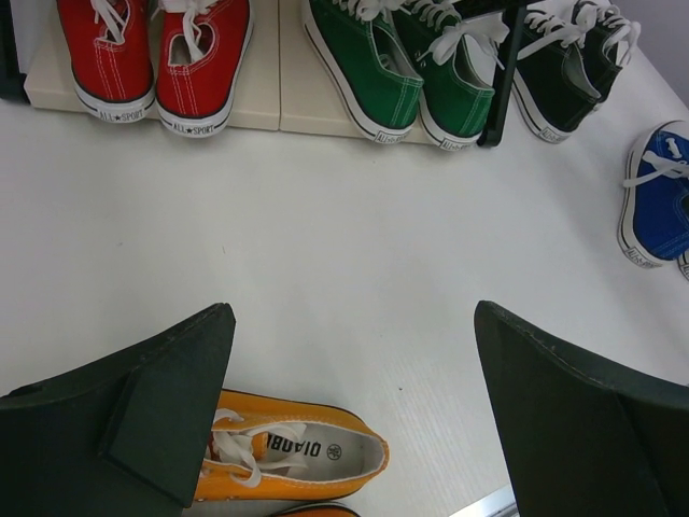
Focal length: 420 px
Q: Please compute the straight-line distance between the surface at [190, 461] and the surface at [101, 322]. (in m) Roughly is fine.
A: 0.27 m.
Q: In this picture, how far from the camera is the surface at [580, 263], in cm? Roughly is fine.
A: 47 cm.
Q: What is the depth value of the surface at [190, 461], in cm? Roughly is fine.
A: 11 cm.
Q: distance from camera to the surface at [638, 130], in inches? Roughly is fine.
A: 24 in.
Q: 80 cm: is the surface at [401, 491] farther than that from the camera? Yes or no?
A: No.
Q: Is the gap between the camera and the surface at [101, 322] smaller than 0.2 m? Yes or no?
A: No.
